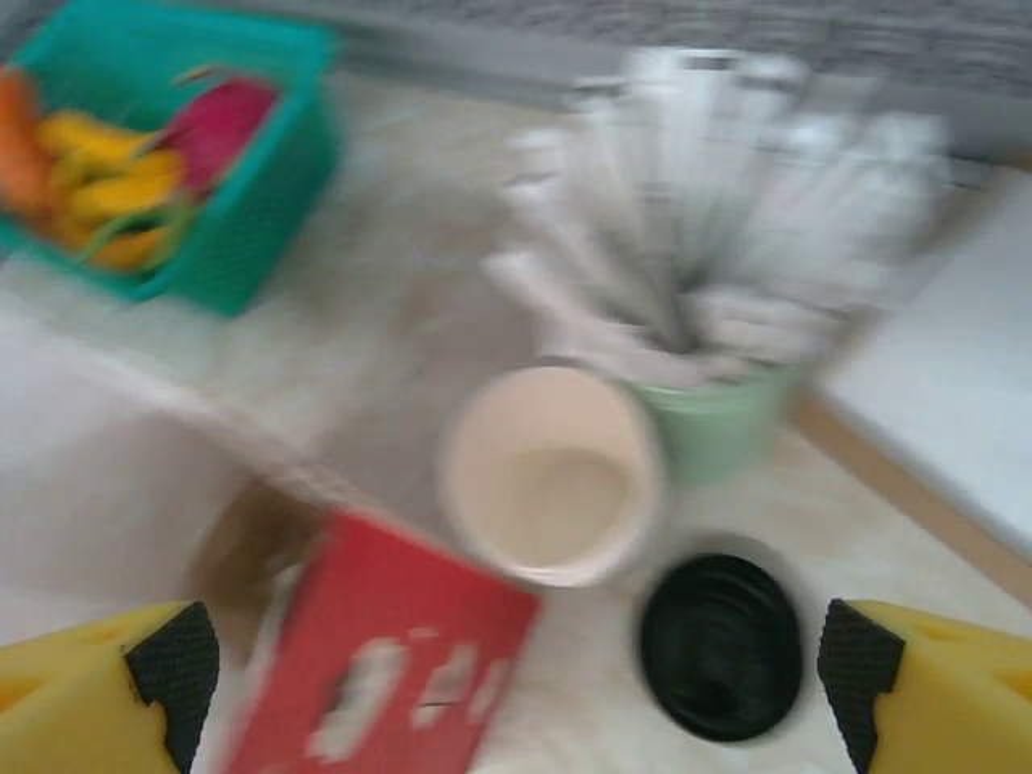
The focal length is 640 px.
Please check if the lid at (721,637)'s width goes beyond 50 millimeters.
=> Yes
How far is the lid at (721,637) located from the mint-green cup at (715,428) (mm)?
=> About 128 millimeters
